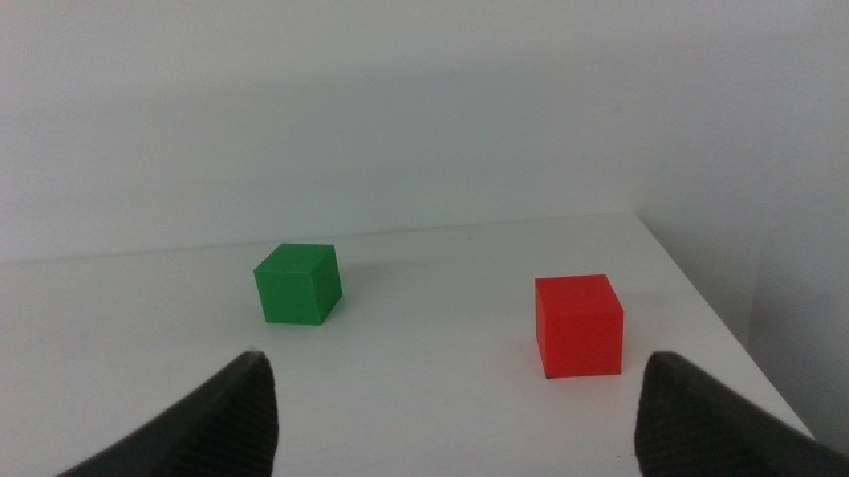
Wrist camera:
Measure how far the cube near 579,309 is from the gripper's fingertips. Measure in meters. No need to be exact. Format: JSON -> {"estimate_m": 0.28}
